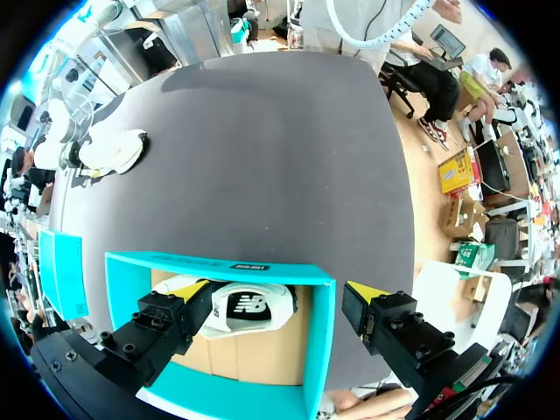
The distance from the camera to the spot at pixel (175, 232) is 356 mm.
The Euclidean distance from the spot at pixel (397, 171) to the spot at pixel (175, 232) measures 519 mm.
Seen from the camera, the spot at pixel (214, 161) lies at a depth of 376 mm.
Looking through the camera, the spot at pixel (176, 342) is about 58 mm away.
